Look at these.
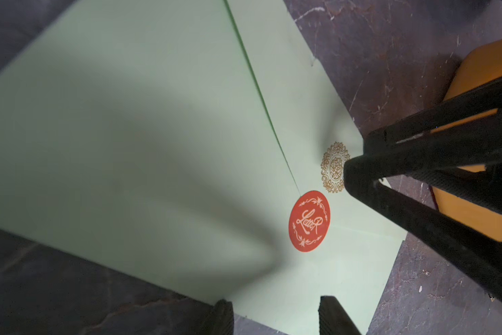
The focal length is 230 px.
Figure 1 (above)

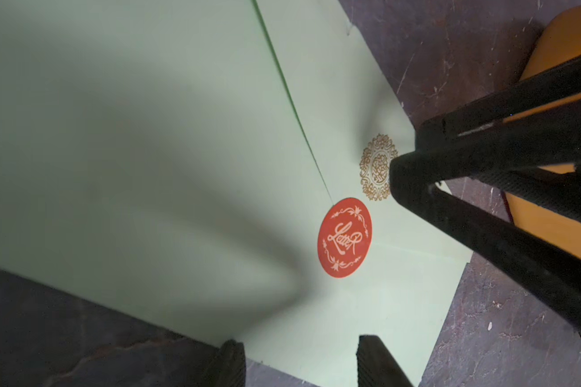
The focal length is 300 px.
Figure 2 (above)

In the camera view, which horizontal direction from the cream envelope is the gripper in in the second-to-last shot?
right
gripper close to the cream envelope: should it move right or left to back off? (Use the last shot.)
right
